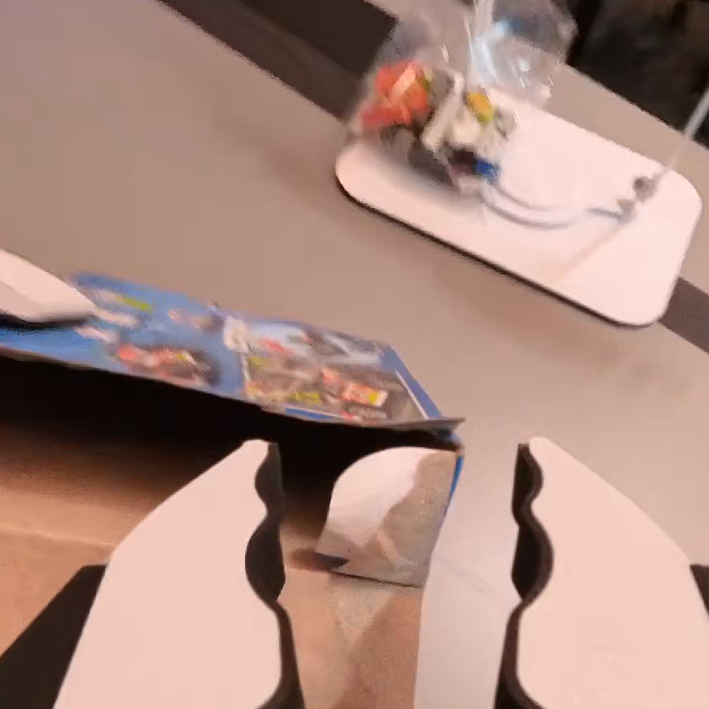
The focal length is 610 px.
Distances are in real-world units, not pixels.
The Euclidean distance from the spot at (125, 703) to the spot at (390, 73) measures 17 in.
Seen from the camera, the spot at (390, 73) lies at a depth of 17 in.
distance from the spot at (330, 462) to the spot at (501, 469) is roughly 5 in
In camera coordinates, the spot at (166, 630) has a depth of 3 in.
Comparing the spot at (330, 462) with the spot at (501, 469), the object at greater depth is the spot at (501, 469).
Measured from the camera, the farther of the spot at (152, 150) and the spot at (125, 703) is the spot at (152, 150).
